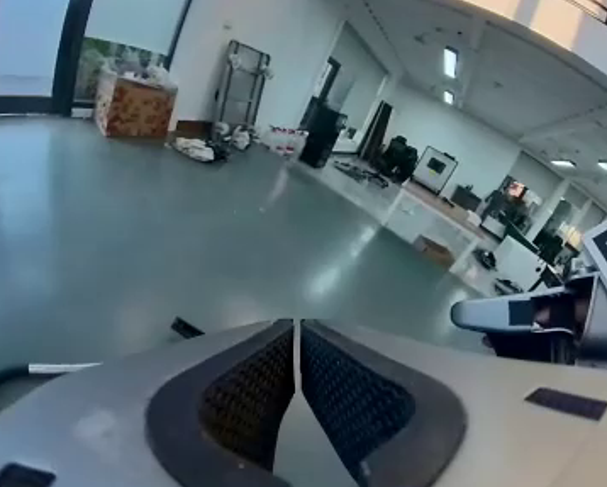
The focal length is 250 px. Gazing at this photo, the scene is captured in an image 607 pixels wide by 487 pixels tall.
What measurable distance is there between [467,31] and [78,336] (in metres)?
4.457

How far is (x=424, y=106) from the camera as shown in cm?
606.5

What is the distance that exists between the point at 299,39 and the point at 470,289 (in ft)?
11.624

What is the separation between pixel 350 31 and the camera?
11.718 feet

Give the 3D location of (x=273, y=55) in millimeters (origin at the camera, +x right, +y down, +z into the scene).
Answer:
(-345, -2252, 2557)

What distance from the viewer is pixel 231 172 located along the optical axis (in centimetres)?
212.1

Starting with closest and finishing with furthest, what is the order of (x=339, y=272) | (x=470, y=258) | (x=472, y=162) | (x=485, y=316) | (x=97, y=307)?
(x=485, y=316)
(x=97, y=307)
(x=339, y=272)
(x=470, y=258)
(x=472, y=162)

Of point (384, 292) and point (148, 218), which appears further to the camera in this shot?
point (384, 292)

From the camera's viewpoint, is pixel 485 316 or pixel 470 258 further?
pixel 470 258

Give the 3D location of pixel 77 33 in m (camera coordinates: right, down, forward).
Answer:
(-1.736, -1.517, 1.119)

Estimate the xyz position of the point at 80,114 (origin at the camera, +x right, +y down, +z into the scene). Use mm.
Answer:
(-1944, -1040, 1589)

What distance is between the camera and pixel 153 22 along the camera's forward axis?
1.547 metres

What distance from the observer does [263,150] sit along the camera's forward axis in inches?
119.73

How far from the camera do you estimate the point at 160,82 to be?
167.3 centimetres

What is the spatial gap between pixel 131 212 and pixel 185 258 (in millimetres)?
417

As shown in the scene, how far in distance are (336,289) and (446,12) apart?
349.7 cm

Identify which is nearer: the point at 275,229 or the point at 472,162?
the point at 275,229

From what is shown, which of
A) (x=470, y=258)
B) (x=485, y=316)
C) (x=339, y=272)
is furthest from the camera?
(x=470, y=258)

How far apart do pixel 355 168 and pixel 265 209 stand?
3.877 m

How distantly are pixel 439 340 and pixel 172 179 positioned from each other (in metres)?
2.036

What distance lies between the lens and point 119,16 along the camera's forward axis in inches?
50.85

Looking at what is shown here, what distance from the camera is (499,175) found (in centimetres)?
578.7

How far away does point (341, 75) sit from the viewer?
433.4 cm
